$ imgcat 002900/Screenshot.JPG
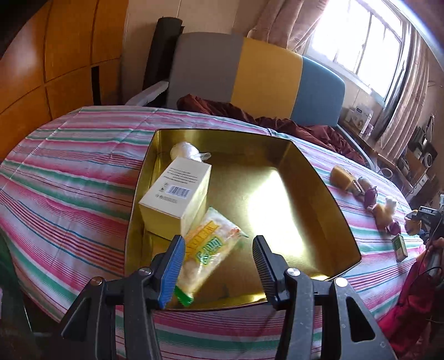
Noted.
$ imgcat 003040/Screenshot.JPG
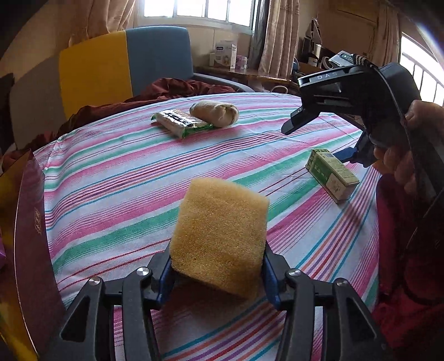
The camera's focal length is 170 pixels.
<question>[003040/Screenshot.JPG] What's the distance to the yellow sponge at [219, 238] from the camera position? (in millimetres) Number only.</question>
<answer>92</answer>
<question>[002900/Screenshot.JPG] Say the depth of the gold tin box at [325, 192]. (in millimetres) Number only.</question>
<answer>237</answer>
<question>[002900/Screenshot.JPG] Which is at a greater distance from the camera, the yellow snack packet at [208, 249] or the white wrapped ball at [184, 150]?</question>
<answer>white wrapped ball</answer>
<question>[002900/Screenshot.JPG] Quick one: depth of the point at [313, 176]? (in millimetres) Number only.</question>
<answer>265</answer>
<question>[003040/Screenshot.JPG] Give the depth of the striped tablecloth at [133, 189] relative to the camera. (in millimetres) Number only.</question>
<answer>159</answer>
